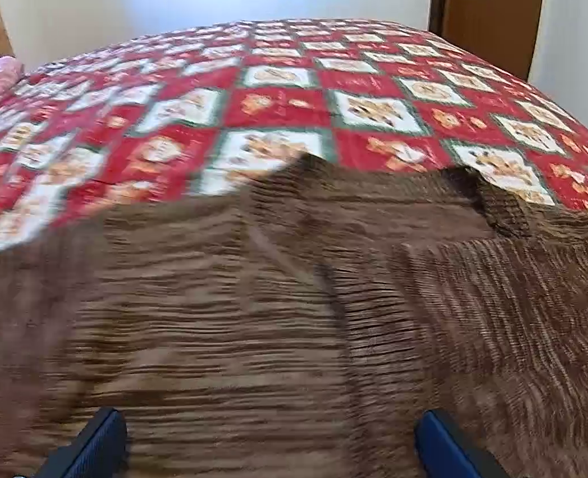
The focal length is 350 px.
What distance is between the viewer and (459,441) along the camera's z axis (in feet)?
0.252

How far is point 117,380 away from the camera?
112mm

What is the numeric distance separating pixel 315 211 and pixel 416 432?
0.120 m

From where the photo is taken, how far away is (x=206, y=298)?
0.142 metres

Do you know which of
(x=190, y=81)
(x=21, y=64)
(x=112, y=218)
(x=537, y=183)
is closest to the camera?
(x=112, y=218)

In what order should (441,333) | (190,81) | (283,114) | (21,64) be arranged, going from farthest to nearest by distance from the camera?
(21,64) → (190,81) → (283,114) → (441,333)

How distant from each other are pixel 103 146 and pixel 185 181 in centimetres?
12.4

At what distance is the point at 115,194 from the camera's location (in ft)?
0.706

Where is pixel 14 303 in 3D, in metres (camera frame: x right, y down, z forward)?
(-0.146, 0.026, 0.140)

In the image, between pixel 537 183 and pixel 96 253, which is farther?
pixel 537 183

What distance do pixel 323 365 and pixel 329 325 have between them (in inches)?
0.70

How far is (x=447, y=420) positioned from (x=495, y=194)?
160 millimetres

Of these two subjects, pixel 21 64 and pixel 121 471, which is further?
pixel 21 64

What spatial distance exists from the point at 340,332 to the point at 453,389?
0.050 meters

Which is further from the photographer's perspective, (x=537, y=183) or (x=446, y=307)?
(x=537, y=183)

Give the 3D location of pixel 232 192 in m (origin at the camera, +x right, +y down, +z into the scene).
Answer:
(-0.033, -0.026, 0.193)

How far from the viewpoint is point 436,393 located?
113 mm

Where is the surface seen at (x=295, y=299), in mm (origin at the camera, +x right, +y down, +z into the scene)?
(1, 25, 143)

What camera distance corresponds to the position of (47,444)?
8.9 cm

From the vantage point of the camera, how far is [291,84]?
369 millimetres

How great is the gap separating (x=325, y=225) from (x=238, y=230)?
0.043 metres

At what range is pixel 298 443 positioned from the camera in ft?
0.328

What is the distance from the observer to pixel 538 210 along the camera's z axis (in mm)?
197
